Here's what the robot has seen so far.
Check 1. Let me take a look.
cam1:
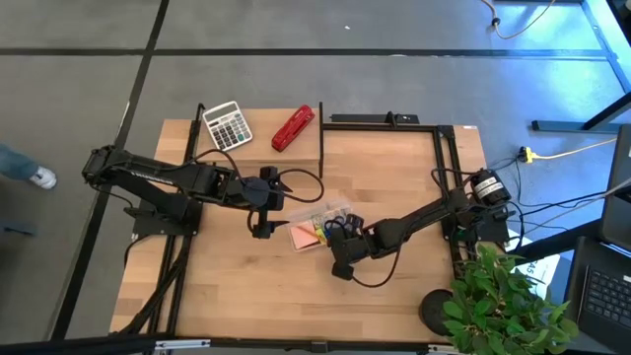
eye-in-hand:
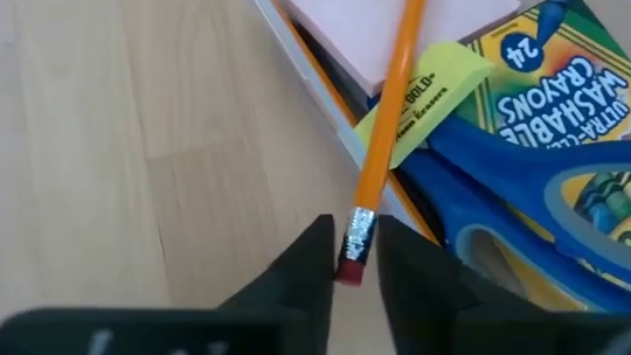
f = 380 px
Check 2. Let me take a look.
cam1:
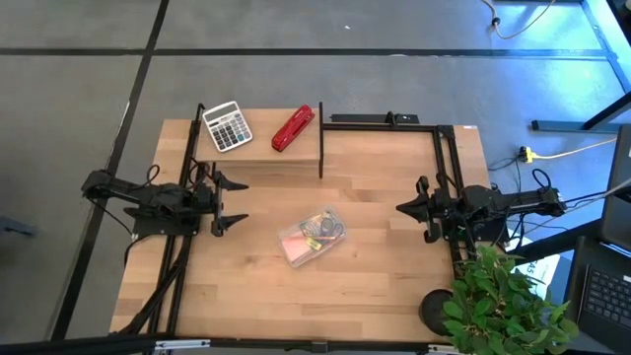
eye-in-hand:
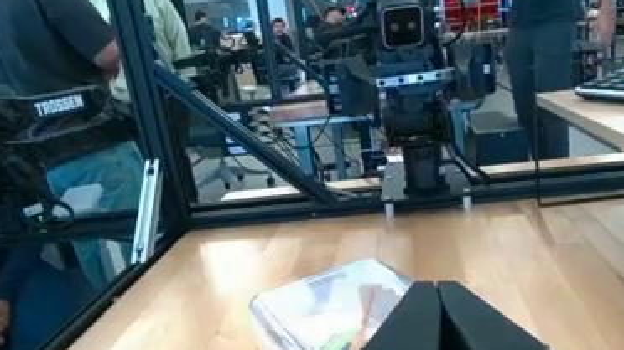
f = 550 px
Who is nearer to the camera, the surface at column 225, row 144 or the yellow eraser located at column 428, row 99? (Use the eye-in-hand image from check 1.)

the yellow eraser located at column 428, row 99

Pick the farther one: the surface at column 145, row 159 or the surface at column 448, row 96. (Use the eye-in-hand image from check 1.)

the surface at column 145, row 159

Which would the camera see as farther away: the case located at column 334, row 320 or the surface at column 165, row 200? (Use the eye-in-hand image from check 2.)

the surface at column 165, row 200

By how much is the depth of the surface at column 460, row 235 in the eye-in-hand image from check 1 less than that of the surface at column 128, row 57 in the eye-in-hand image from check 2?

25.6 inches

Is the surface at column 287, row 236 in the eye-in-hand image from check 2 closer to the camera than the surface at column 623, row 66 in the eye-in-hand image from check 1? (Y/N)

N

